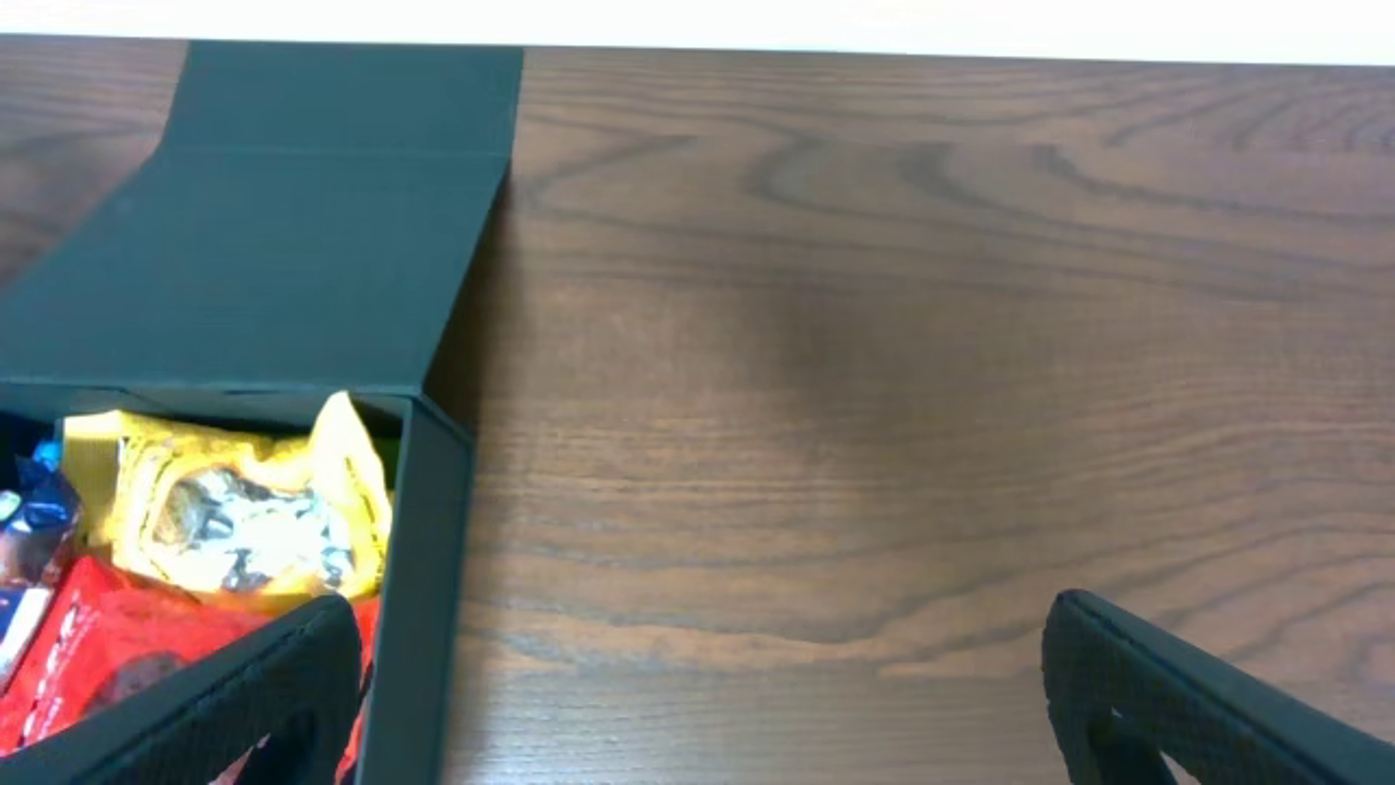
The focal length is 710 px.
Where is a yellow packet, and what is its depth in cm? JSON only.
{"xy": [245, 515], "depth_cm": 28.5}
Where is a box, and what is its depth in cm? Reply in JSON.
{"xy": [245, 293], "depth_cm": 31.0}
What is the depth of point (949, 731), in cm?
31.5
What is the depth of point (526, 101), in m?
0.41
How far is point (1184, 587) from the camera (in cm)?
33.6
